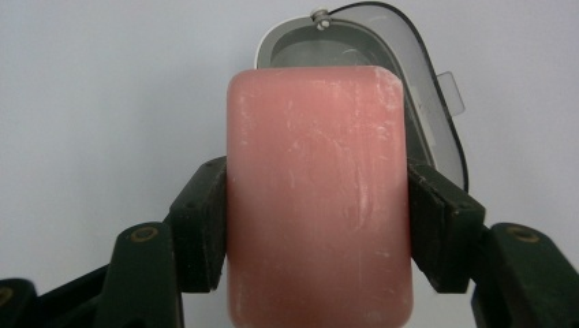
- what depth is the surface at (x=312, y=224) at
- 79 millimetres.
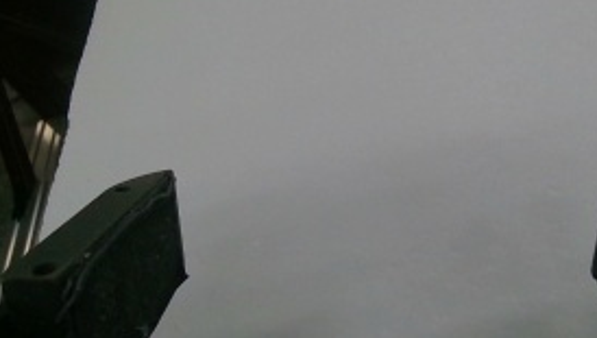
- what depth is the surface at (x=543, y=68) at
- 182 millimetres.
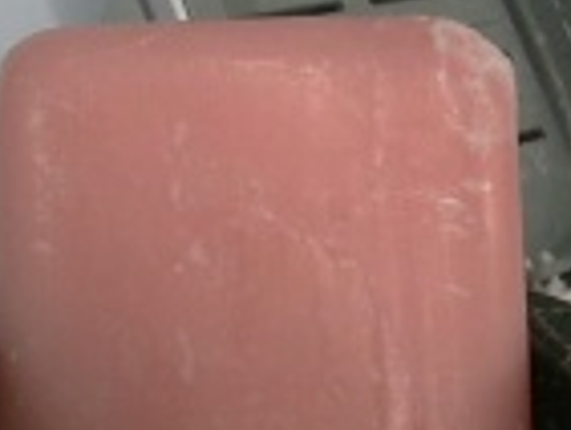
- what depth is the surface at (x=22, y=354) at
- 78 millimetres.
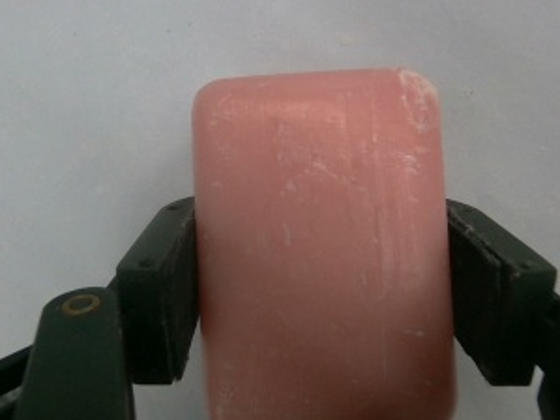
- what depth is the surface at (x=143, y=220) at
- 108 millimetres.
